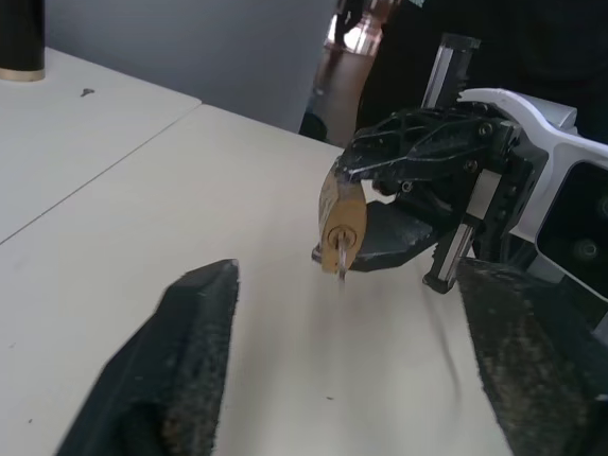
Prompt: If I'm looking through this camera, how far away is the point near x=341, y=262? Answer in a sentence.
Response: The depth is 118 millimeters.

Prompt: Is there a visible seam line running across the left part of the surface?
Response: Yes

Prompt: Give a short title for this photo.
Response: Robot gripper above a table

Prompt: distance from camera to the spot at pixel x=295, y=384? Answer in a sentence.
Response: It's 252 millimeters away.

Prompt: quick q: the spot at pixel x=532, y=218 farther from cam than the spot at pixel x=318, y=431?
Response: No

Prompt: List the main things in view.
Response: White tabletop, robot grippers, small brass-coloured object

Prompt: Checking: how far is the padlock near x=341, y=213 from my camera right now? Tell me briefly.
Response: Around 111 millimeters.

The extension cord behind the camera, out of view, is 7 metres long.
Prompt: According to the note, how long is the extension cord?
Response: 7 metres

